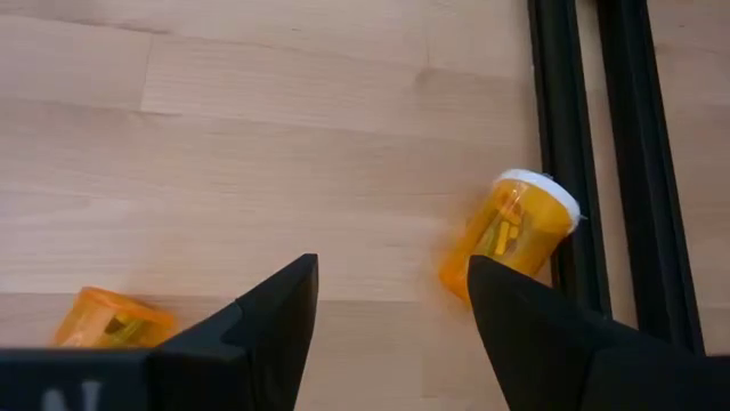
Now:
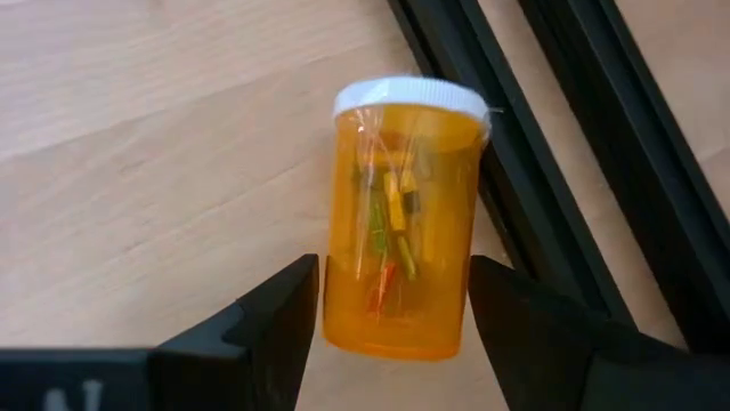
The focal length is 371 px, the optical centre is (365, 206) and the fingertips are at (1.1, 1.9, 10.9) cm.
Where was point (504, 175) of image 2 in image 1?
[571, 252]
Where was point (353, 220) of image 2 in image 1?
[479, 237]
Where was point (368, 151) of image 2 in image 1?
[508, 206]
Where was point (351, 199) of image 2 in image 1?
[483, 226]
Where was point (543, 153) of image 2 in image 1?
[599, 250]
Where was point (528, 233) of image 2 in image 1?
[572, 284]
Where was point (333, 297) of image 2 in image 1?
[453, 268]
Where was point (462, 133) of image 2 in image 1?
[558, 223]
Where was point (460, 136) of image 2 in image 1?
[555, 225]
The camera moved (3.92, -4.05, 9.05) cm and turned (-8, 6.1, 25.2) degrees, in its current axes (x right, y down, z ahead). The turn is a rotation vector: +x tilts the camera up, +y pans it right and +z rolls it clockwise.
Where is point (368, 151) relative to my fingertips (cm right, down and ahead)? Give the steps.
Same point in image 1: (508, 206)
Lens distortion: small
Without the rotation = (508, 206) rotated by (8, -6.1, -25.2) degrees = (443, 104)
Shift in x = 443 - 368 = 75 px
Pixels from centre = 443 - 365 = 78 px
Depth = (focal length × move right - pixels from centre × move ahead) / shift = (371 × 3.92 - 78 × 9.05) / 75 = (1454.32 - 705.9) / 75 = 748.42 / 75 = 10.0 cm
Right of the camera = (x - centre x) × depth / focal length = (368 - 365) × 10.0 / 371 = 0.1 cm
Down from the camera = (y - centre y) × depth / focal length = (151 - 206) × 10.0 / 371 = -1.5 cm
Offset = (right, down, depth) - fingertips = (0.1, -1.5, 10.0) - (1.1, 1.9, 10.9) = (-1.0, -3.4, -0.9) cm
Between the fingers? no
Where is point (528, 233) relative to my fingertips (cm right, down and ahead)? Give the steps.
Same point in image 1: (572, 284)
Lens distortion: small
Without the rotation = (572, 284) rotated by (8, -6.1, -25.2) degrees = (525, 149)
Shift in y = 149 - 233 = -84 px
Pixels from centre = 149 - 206 = -57 px
Depth = (focal length × move down - pixels from centre × move ahead) / shift = (371 × (-4.05) - (-57) × 9.05) / (-84) = (-1502.55 - (-515.85)) / (-84) = -986.7 / (-84) = 11.7 cm
Right of the camera = (x - centre x) × depth / focal length = (528 - 365) × 11.7 / 371 = 5.1 cm
Down from the camera = (y - centre y) × depth / focal length = (233 - 206) × 11.7 / 371 = 0.9 cm
Offset = (right, down, depth) - fingertips = (5.1, 0.9, 11.7) - (1.1, 1.9, 10.9) = (4.0, -1.0, 0.8) cm
Between the fingers? maybe
